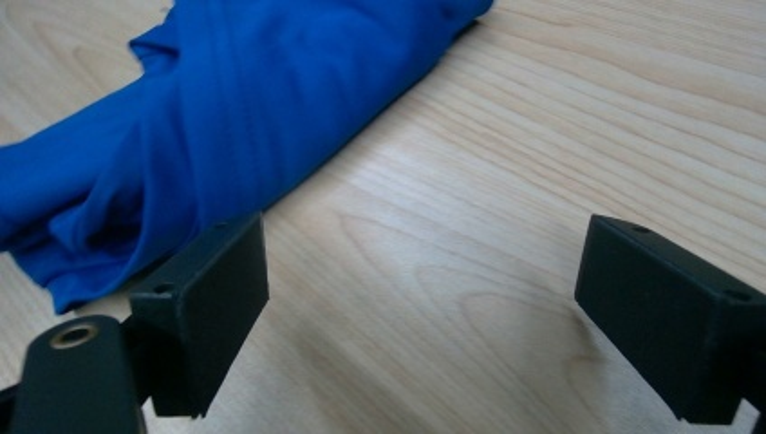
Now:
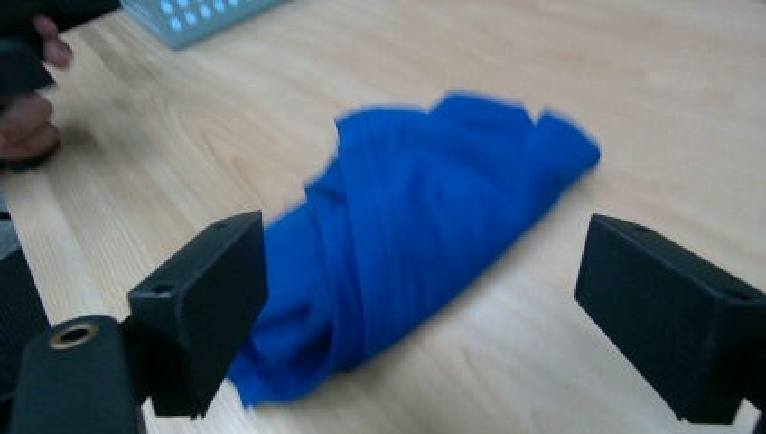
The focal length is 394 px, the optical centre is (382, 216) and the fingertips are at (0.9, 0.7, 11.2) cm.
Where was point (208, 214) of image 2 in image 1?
[36, 113]
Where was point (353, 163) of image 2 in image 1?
[192, 12]
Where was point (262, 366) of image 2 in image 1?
[67, 256]
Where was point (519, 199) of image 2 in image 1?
[408, 44]
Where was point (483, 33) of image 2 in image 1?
out of view
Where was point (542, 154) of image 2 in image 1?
out of view
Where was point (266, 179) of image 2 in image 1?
[113, 66]
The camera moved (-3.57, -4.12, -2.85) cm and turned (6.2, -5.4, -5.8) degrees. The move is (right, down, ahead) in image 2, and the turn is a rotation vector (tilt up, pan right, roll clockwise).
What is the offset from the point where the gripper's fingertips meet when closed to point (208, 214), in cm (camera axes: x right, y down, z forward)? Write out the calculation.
Same point in image 1: (36, 113)
Lens distortion: small
Without the rotation = (36, 113) rotated by (-6.2, 5.4, 5.8) degrees = (113, 134)
Parallax in x = 113 − 208 = -95 px
Pixels from centre = 113 − 382 = -269 px
Depth = (focal length × move right − pixels from centre × move ahead) ÷ parallax = (394 × (-3.57) − (-269) × (-2.85)) ÷ (-95) = (-1406.58 − 766.65) ÷ (-95) = -2173.23 ÷ (-95) = 22.9 cm
Right of the camera = (x − centre x) × depth ÷ focal length = (208 − 382) × 22.9 ÷ 394 = -10.1 cm
Down from the camera = (y − centre y) × depth ÷ focal length = (214 − 216) × 22.9 ÷ 394 = -0.1 cm
From the fingertips = (right, down, depth) − fingertips = (-10.1, -0.1, 22.9) − (0.9, 0.7, 11.2) = (-11.0, -0.8, 11.7) cm
Is that point where the fingertips would close? no
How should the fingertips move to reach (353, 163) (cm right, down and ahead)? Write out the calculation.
Same point in image 1: (192, 12)
Lens distortion: small
Without the rotation = (192, 12) rotated by (-6.2, 5.4, 5.8) degrees = (261, 55)
Parallax in y = 55 − 163 = -108 px
Pixels from centre = 55 − 216 = -161 px
Depth = (focal length × move down − pixels from centre × move ahead) ÷ parallax = (394 × (-4.12) − (-161) × (-2.85)) ÷ (-108) = (-1623.28 − 458.85) ÷ (-108) = -2082.13 ÷ (-108) = 19.3 cm
Right of the camera = (x − centre x) × depth ÷ focal length = (353 − 382) × 19.3 ÷ 394 = -1.4 cm
Down from the camera = (y − centre y) × depth ÷ focal length = (163 − 216) × 19.3 ÷ 394 = -2.6 cm
From the fingertips = (right, down, depth) − fingertips = (-1.4, -2.6, 19.3) − (0.9, 0.7, 11.2) = (-2.3, -3.3, 8.1) cm
Is that point where the fingertips would close? no
